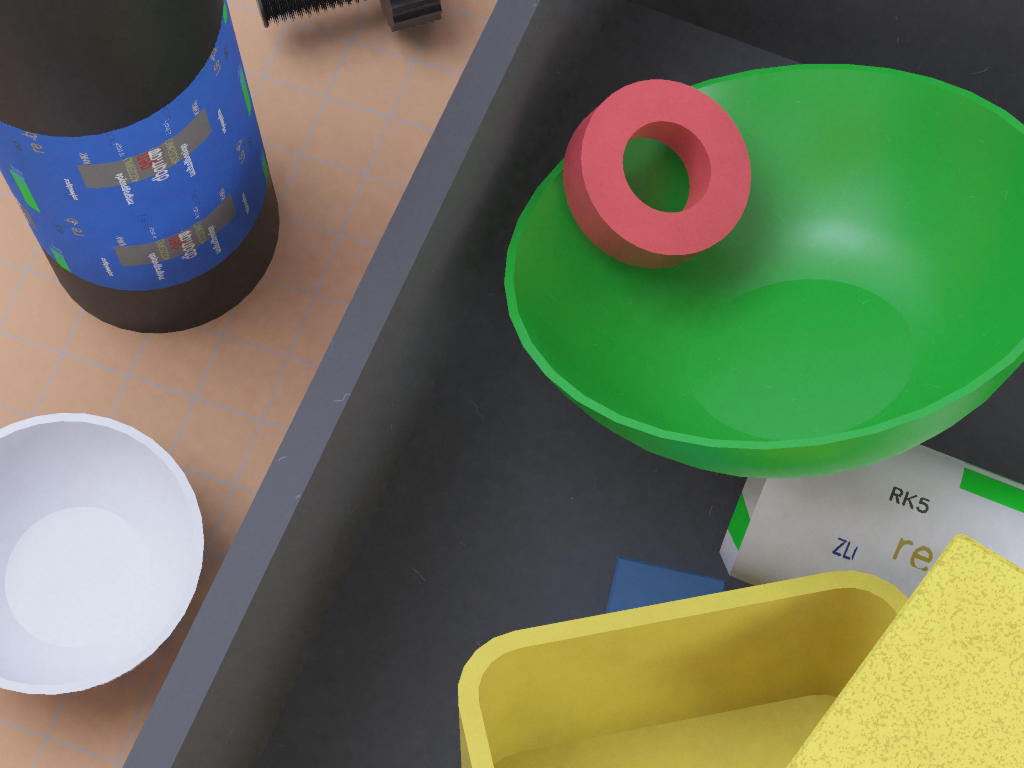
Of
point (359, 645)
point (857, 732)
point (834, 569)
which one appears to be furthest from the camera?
point (359, 645)

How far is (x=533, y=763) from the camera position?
26.07 inches

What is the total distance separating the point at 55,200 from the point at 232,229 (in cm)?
7.4

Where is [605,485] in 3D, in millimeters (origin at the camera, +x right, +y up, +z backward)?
(33, -36, -724)

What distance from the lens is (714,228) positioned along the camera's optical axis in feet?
2.237

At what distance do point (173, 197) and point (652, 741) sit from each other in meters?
0.237

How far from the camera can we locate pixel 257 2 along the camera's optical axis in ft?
2.522

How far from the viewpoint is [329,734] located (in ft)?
2.271

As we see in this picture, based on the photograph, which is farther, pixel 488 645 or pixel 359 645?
pixel 359 645

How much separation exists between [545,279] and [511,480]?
0.086 metres

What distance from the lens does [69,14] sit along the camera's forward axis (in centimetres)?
54.3

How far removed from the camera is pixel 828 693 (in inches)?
26.62

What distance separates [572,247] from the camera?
0.691 meters

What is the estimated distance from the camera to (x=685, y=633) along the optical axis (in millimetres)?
624

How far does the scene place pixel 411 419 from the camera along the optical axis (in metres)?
0.721

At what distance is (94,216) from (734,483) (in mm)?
243

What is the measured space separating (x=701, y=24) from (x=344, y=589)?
26.3 cm

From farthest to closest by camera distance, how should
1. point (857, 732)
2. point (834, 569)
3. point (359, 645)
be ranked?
point (359, 645) > point (834, 569) > point (857, 732)

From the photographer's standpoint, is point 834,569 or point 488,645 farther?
point 834,569

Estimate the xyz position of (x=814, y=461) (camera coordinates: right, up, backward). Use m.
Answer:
(0.088, -0.023, -0.590)

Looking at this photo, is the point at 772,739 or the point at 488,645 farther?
the point at 772,739

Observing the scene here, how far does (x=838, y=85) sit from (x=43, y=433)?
301mm

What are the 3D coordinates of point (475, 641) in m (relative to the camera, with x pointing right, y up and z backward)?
(-0.013, -0.090, -0.703)
